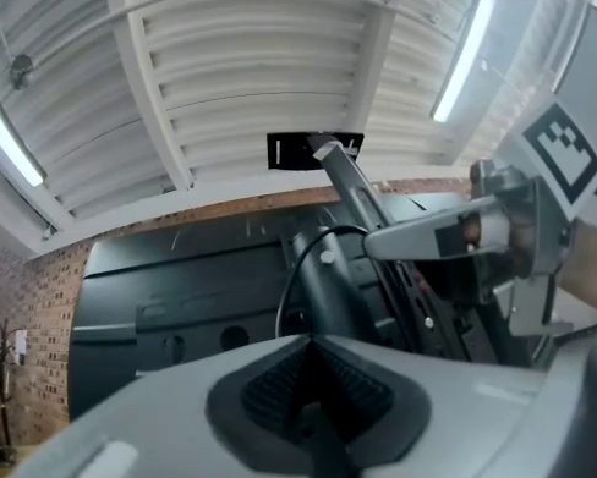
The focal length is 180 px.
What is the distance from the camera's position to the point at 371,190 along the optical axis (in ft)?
0.989

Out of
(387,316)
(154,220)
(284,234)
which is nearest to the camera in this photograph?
(387,316)

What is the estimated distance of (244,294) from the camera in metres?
0.189

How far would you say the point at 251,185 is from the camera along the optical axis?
57.97 inches

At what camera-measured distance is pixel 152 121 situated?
0.888 m

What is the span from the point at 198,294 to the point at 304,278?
0.118 m

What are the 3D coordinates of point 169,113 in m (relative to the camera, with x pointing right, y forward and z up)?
(-0.917, 1.029, 0.908)

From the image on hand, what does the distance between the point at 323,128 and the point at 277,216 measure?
1457 millimetres

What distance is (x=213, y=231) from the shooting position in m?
0.360

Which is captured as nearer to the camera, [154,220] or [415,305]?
[415,305]

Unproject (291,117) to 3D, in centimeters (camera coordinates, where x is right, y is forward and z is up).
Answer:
(-5.5, 134.9, 97.6)

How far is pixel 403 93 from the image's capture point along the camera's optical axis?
1285 millimetres

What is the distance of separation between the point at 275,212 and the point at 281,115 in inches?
50.50

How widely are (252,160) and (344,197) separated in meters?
1.532

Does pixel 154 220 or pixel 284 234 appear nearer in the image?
pixel 284 234

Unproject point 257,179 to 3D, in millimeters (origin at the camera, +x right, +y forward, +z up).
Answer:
(-350, 1536, 516)

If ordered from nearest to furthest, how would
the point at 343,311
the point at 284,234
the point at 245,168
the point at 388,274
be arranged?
1. the point at 343,311
2. the point at 388,274
3. the point at 284,234
4. the point at 245,168

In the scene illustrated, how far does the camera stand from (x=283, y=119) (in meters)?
1.342

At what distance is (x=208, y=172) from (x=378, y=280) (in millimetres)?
1769

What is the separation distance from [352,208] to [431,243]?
0.582 ft

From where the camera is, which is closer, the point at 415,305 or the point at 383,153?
the point at 415,305

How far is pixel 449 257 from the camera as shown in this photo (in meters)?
0.101

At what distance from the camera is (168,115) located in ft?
3.397
